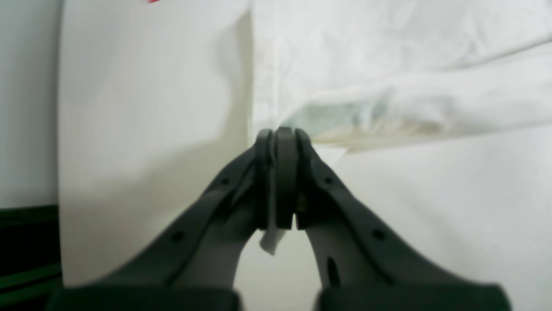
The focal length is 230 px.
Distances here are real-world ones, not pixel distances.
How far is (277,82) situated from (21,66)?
48.3cm

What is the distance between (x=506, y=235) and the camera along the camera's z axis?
6.94 inches

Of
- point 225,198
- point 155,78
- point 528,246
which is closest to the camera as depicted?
point 225,198

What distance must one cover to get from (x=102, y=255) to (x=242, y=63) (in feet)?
0.873

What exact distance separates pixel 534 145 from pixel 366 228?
201 millimetres

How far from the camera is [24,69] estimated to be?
389mm

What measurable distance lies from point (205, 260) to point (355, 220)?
4.3 centimetres

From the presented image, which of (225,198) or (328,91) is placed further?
(328,91)

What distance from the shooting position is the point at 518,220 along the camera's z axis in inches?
6.87

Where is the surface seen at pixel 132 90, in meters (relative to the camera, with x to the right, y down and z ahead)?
(-0.175, -0.079, 0.274)

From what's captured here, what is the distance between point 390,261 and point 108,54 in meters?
0.375

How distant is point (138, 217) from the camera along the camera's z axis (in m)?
0.255

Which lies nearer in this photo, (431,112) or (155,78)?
(431,112)

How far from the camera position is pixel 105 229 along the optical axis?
0.881 feet

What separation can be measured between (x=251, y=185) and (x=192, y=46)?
226mm

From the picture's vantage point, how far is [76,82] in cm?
31.0

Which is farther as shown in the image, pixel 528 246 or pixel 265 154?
pixel 528 246

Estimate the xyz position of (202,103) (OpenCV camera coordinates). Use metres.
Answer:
(-0.081, -0.057, 0.243)

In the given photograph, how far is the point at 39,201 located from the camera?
0.417 metres

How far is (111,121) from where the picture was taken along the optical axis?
0.924 ft

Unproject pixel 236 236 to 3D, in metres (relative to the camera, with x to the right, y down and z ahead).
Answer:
(-0.016, 0.029, 0.087)

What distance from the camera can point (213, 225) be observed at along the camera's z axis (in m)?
0.068

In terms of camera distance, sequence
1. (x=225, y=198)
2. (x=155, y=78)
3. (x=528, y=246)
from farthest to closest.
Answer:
1. (x=155, y=78)
2. (x=528, y=246)
3. (x=225, y=198)
